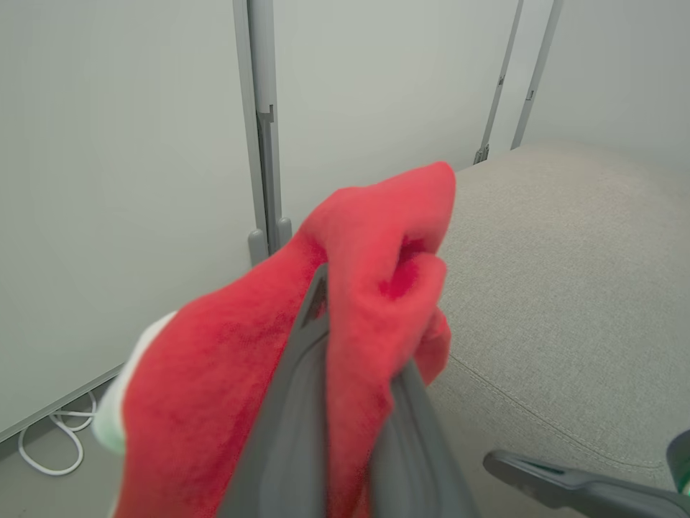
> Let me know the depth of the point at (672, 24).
84.8 cm
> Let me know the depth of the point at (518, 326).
40.3 cm
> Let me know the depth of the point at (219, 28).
54.0 cm
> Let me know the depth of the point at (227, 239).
73.2 cm
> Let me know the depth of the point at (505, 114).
129.7 cm
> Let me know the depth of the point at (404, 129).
100.1 cm
